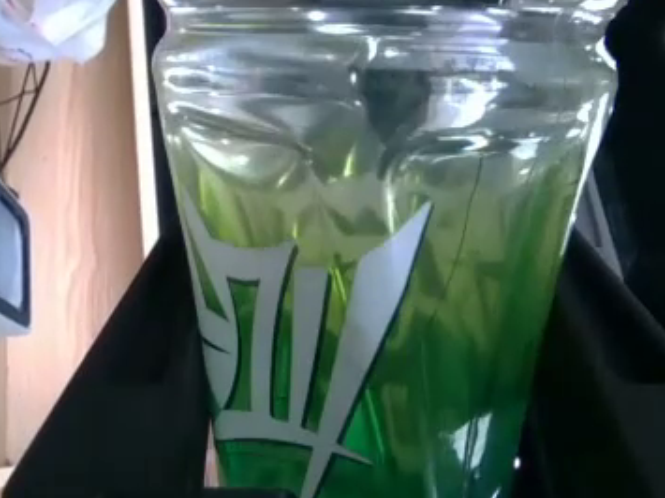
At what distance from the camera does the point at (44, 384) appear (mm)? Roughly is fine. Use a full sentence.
From where the picture was taken, the point at (44, 384) is about 701 mm away.
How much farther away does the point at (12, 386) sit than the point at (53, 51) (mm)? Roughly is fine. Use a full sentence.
In this image, the point at (12, 386) is behind the point at (53, 51) by roughly 121 mm.
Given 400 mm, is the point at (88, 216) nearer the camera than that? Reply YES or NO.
NO
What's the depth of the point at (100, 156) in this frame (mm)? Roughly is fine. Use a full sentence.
The range from the camera to the point at (100, 156) is 806 mm.
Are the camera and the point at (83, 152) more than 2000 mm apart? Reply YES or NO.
NO
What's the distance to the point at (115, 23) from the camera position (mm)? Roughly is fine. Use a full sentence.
The photo places the point at (115, 23) at a depth of 832 mm.
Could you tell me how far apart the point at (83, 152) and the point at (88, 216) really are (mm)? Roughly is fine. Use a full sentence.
The Euclidean distance from the point at (83, 152) to the point at (88, 216) measures 92 mm.
